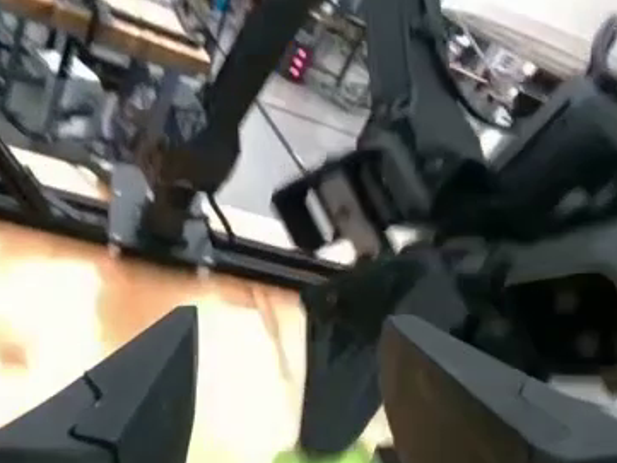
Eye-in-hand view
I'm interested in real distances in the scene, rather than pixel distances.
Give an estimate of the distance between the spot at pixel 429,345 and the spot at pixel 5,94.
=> Looks like 290.4 centimetres.
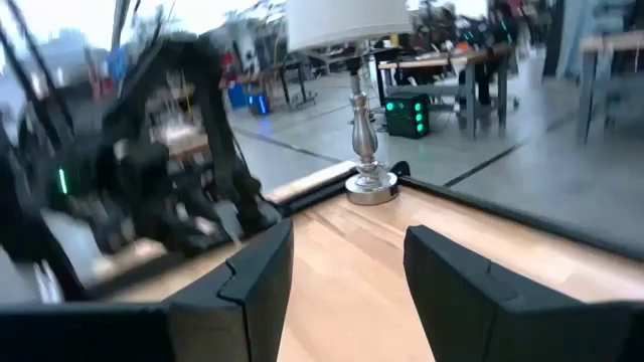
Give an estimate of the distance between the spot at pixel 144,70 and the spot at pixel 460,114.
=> Looks like 384.9 centimetres.
